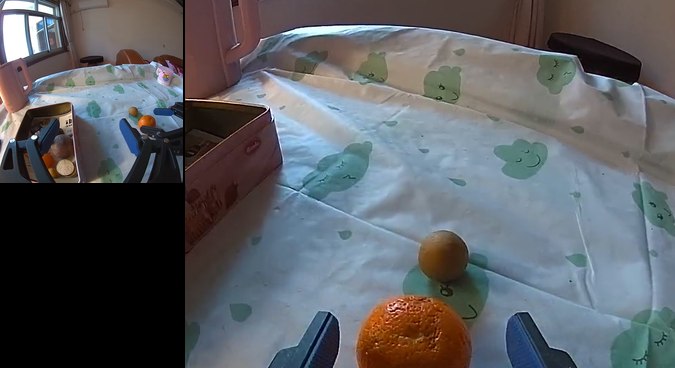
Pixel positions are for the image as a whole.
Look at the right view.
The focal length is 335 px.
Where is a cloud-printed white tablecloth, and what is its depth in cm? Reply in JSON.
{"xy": [526, 215], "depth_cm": 21.3}
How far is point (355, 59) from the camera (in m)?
0.37
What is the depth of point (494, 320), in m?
0.16
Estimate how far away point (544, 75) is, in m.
0.31
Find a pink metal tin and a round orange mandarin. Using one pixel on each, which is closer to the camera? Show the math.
Pink metal tin: pixel (189, 204), depth ~ 17.3 cm
Round orange mandarin: pixel (415, 348), depth ~ 11.3 cm
Compare the depths: 11.3 < 17.3
Answer: round orange mandarin
